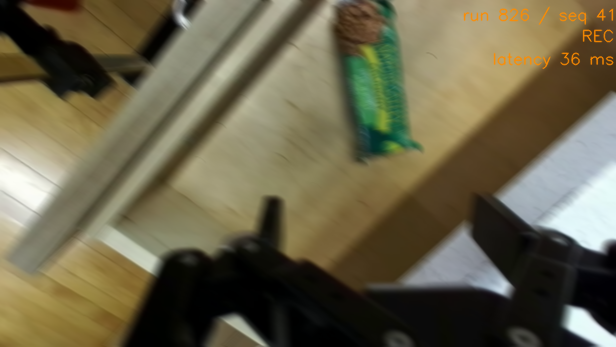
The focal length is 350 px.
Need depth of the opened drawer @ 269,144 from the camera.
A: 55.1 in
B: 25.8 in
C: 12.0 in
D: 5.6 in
C
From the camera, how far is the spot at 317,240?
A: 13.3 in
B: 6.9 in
A
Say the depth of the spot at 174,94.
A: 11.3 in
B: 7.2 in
B
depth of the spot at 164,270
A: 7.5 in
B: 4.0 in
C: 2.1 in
B
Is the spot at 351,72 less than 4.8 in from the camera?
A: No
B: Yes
A
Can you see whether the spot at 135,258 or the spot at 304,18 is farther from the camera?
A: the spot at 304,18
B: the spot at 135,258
A
